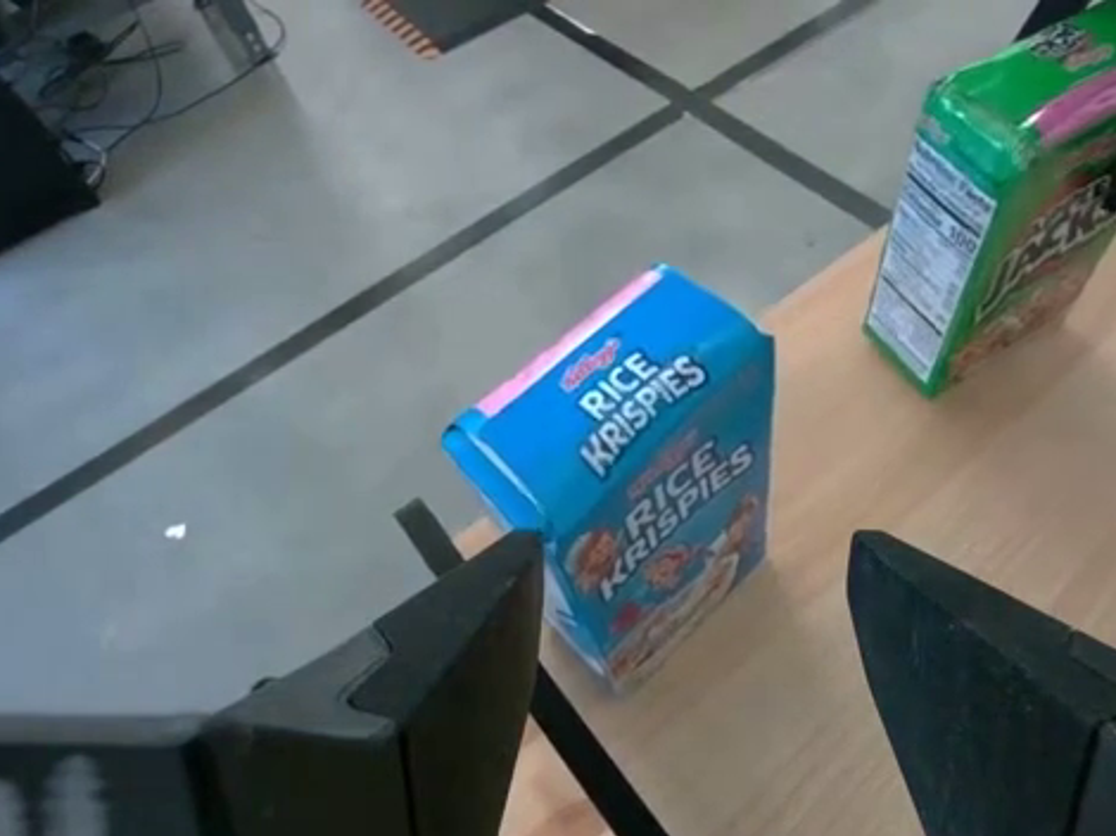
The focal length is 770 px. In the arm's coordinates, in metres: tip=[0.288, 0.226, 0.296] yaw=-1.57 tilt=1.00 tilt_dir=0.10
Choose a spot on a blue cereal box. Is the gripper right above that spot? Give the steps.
Blue cereal box: at (628, 485)
Spot straight below the gripper: (745, 802)
Gap right in the image ≈ -0.019 m
Gap up in the image ≈ 0.042 m
Image right, in the arm's axes = (cos(yaw), sin(yaw)) = (cos(-1.57), sin(-1.57)) = (0.001, -1.000)
Image up, in the arm's axes = (-sin(yaw), cos(yaw)) = (1.000, 0.001)
Move = gap right × image right + gap up × image up = -0.019 × (0.001, -1.000) + 0.042 × (1.000, 0.001) = (0.042, 0.019) m
New position = tip + move = (0.288, 0.226) + (0.042, 0.019) = (0.330, 0.245) m
Length of the move = √(0.042² + 0.019²) = 0.046 m
Lined up (within 0.02 m)? 0.046 ≥ 0.02, so no
